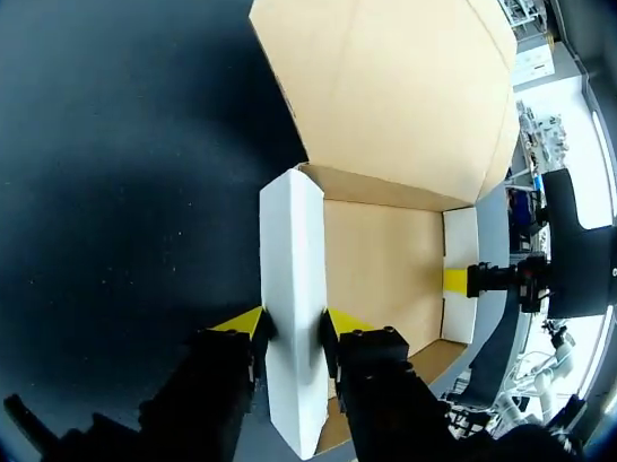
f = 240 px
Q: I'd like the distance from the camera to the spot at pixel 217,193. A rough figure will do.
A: 0.11 meters
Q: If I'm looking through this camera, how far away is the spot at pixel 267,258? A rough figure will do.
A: 0.11 meters
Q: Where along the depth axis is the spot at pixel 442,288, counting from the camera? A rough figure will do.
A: 0.21 meters
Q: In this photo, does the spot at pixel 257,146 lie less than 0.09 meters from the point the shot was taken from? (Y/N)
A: N
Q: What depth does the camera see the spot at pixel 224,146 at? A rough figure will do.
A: 0.11 meters
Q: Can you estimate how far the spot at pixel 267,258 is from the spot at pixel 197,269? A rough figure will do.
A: 0.03 meters
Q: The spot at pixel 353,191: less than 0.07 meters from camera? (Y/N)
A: N
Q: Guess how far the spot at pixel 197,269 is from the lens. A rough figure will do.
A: 0.10 meters
